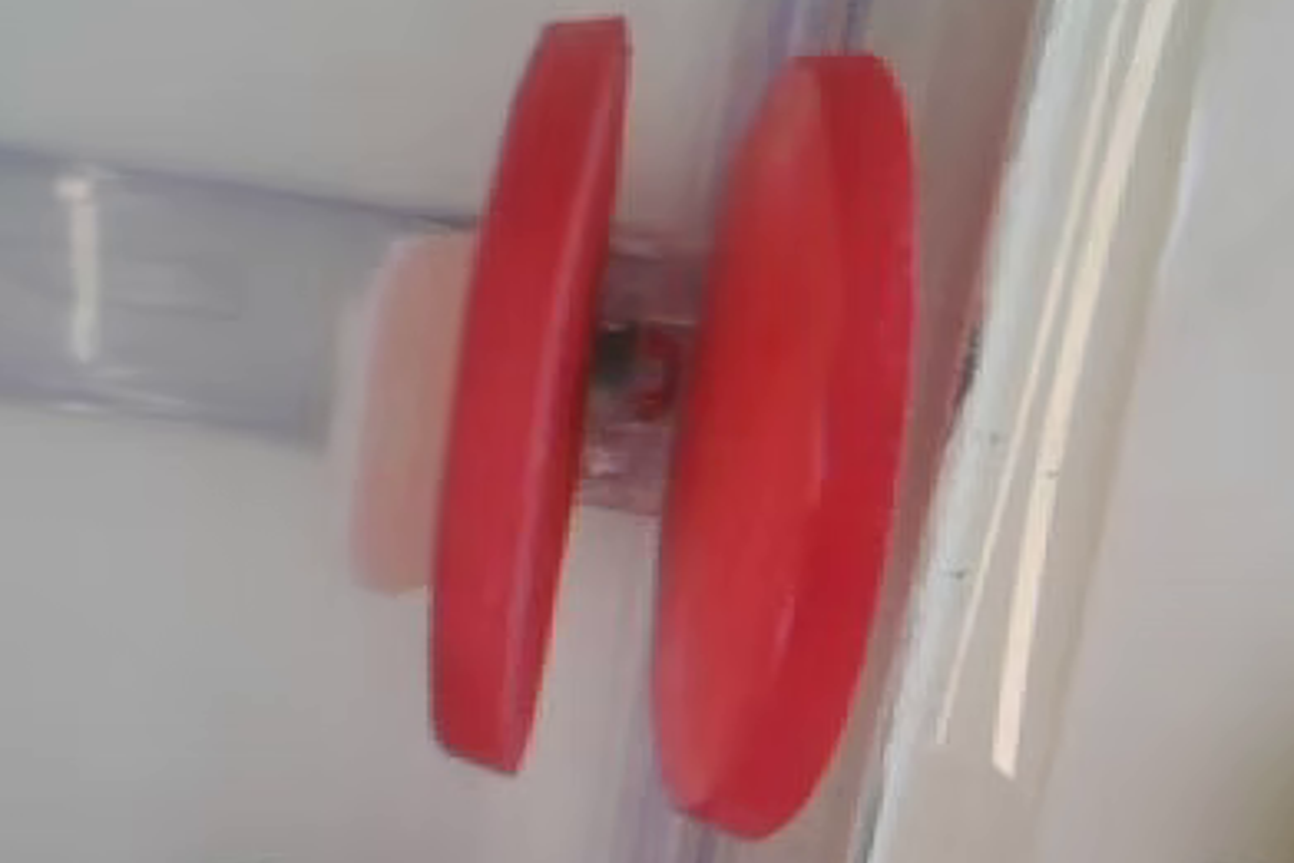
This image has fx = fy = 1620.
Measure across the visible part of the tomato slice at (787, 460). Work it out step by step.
Actual size ≈ 7.8 cm
Edges: (726, 828), (854, 59)
Size in pixels = √((854 − 726)² + (828 − 59)²) = 780 px
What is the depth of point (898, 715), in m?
0.239
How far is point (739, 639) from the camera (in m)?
0.155
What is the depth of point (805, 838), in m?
0.246
